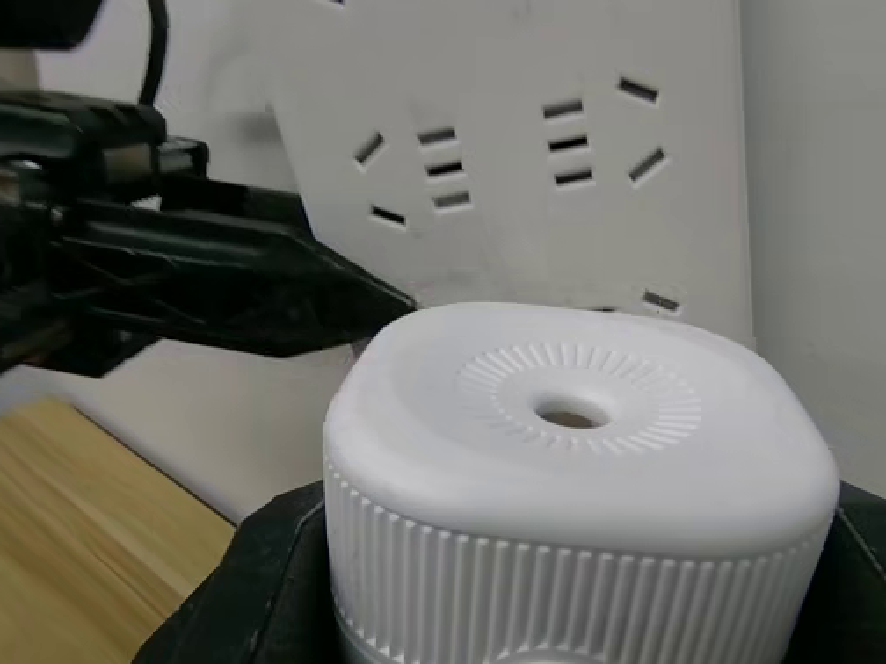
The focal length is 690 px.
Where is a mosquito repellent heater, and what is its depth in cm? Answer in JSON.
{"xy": [577, 529], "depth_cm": 6.2}
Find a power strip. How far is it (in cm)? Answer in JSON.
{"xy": [526, 141], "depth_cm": 13.2}
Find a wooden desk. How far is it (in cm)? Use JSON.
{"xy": [34, 578], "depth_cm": 44.1}
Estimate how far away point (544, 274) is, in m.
0.14
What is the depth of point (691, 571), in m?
0.06
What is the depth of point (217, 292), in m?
0.14
